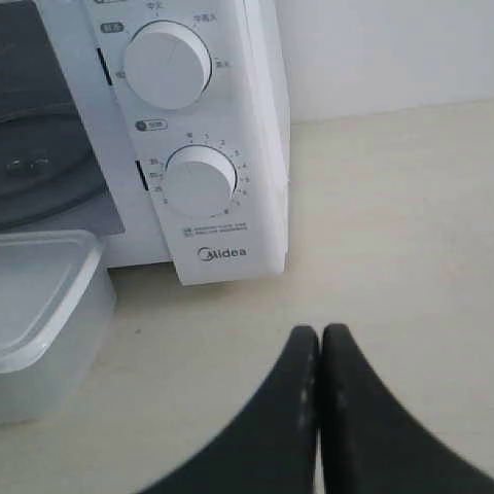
To approach the lid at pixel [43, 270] from its side facing away from the gripper, should you come in from the left or right, in the camera's view?
Answer: left
For the longest reach from an image edge to the white plastic container at pixel [55, 298], should the arm enter from the right or left edge?
Answer: right
From the camera's view, which way should the gripper move to reach the lid: right or left?
Answer: left
